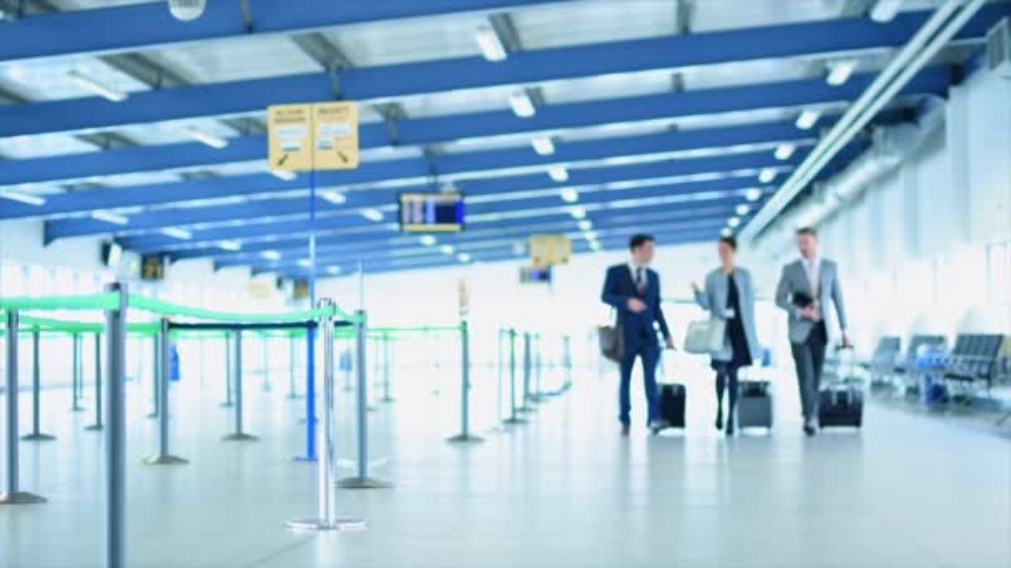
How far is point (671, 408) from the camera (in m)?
10.922
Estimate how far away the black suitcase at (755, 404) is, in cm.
1089.8
